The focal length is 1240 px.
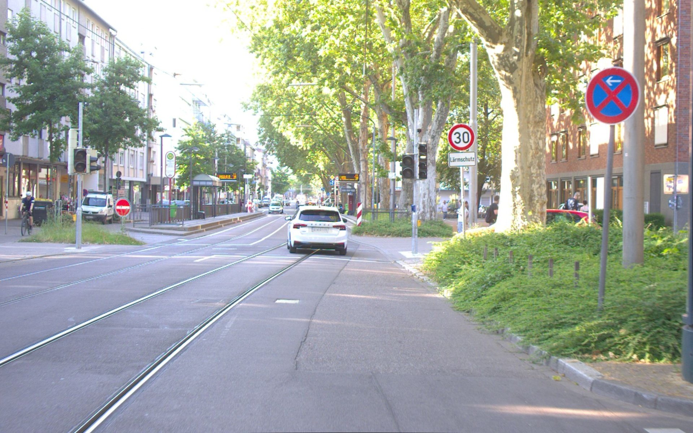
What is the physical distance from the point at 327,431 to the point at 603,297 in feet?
19.3

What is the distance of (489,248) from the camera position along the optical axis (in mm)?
23957

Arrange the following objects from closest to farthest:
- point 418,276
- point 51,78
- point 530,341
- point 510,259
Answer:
1. point 530,341
2. point 510,259
3. point 418,276
4. point 51,78

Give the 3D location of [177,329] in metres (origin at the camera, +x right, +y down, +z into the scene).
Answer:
(-1.95, 1.37, 14.45)

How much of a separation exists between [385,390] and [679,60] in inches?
1892

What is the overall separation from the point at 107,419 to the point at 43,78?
54.3 meters

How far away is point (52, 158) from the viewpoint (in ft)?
234

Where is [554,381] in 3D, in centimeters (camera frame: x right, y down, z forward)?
(194, 155, 1137)

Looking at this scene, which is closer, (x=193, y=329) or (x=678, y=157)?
(x=193, y=329)

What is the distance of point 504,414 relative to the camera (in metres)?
9.28

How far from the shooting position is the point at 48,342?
1310 cm

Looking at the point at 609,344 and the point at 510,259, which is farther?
the point at 510,259

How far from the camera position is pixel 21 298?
18.7 meters

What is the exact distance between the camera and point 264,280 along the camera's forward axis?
23239 millimetres

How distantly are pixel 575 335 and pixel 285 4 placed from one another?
18224 mm

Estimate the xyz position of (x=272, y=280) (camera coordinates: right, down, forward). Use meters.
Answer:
(-1.35, 1.30, 23.41)

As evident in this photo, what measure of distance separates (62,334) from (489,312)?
20.3 feet

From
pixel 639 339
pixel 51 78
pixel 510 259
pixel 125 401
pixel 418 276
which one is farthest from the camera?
pixel 51 78

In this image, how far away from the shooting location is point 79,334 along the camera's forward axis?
13833mm

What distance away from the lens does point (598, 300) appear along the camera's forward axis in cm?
1330

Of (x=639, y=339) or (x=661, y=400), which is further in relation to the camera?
(x=639, y=339)

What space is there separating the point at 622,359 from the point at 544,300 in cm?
272

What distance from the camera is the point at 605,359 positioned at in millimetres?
11872
